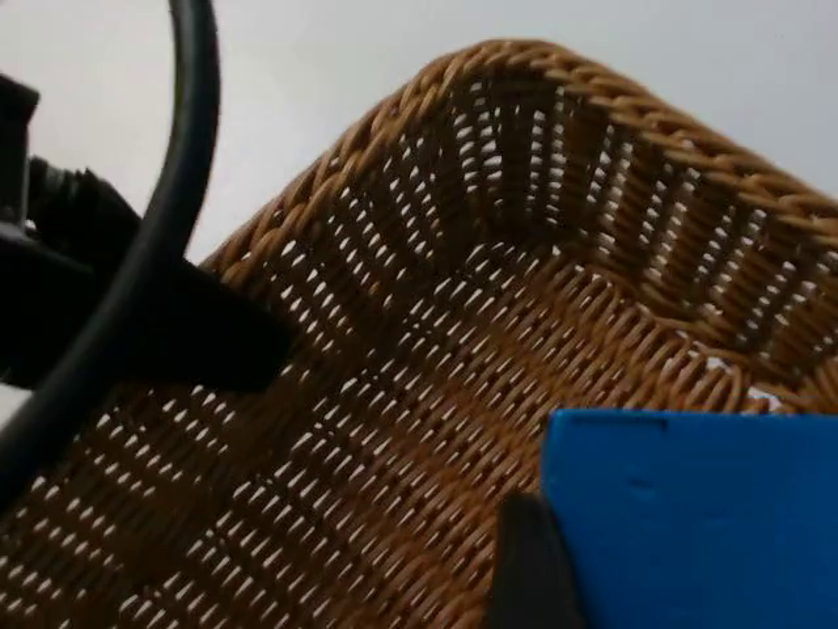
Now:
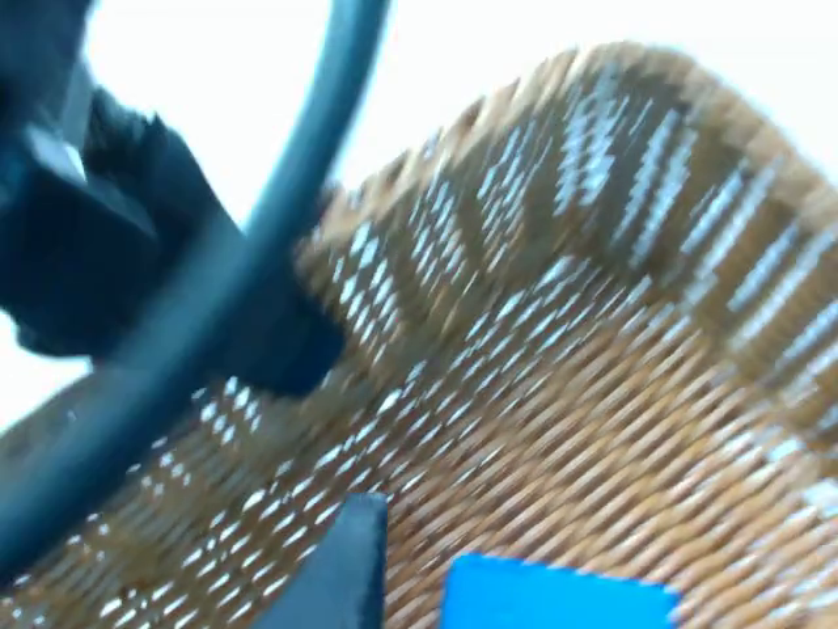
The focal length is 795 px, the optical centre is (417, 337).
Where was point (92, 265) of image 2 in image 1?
[51, 308]
